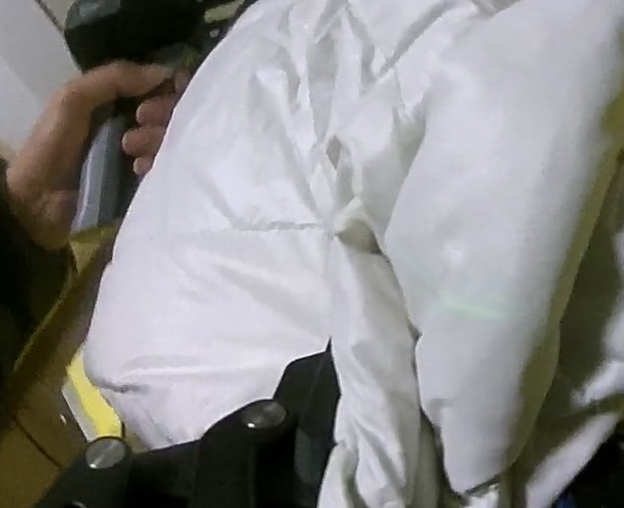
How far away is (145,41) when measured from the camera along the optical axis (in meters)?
0.271

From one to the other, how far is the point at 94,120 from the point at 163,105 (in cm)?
4.1

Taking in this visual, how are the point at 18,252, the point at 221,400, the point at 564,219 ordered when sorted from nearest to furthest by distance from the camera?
the point at 564,219 < the point at 221,400 < the point at 18,252

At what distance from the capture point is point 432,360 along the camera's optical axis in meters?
0.077

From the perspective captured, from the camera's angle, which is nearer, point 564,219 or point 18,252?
point 564,219

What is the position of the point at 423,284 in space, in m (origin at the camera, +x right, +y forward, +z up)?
(0.017, 0.081, -0.005)

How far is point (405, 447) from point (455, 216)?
0.116 feet

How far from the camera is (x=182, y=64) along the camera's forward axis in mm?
282

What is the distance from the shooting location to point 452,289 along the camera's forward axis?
76 mm

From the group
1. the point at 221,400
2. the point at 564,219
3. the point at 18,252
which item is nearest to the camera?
the point at 564,219

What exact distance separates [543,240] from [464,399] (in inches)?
1.00

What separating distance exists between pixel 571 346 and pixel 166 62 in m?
0.269

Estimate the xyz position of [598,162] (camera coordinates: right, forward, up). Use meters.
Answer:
(0.041, 0.067, 0.013)

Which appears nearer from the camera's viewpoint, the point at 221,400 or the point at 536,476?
the point at 536,476

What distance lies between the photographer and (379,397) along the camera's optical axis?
0.260 feet

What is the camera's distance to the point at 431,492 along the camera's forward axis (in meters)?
0.074

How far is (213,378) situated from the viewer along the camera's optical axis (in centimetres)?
11.5

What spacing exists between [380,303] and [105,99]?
242 mm

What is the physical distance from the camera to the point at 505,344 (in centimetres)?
6.9

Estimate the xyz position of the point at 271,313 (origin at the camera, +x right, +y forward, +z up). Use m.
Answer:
(-0.009, 0.112, -0.013)

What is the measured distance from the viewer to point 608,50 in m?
0.066

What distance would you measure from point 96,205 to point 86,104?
5.5 cm
